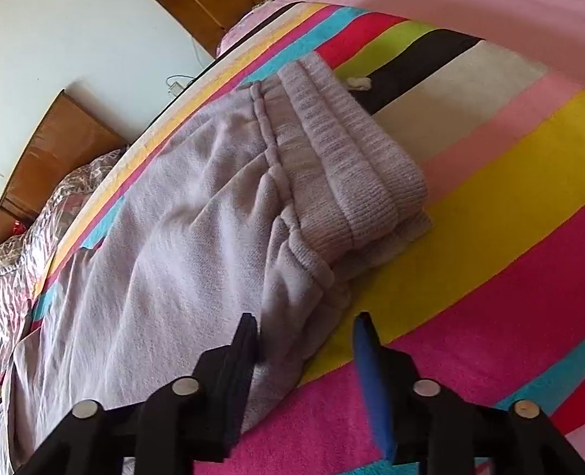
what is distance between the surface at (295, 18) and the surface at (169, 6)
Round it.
Estimated: 116 cm.
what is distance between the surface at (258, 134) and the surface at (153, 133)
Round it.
Estimated: 39 cm.
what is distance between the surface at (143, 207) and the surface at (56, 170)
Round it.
Estimated: 174 cm.
